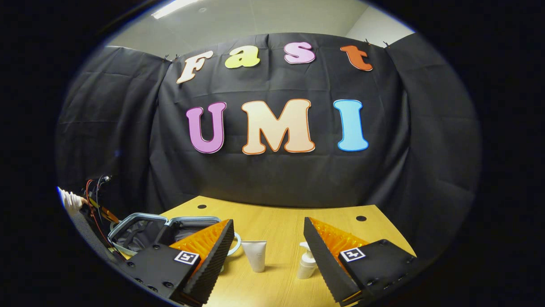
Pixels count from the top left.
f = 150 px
Prompt: Give me the depth of the white tube located at (255, 255).
Response: 10.2 inches

Prompt: The point at (149, 181): how much farther than the white pump bottle located at (306, 261)?
Response: 20.5 inches

Prompt: Straight-line distance, the point at (318, 133) to the point at (252, 54)?
Response: 33.4 inches

Prompt: Estimate the distance between the camera and the point at (199, 133).
Response: 30.4 inches

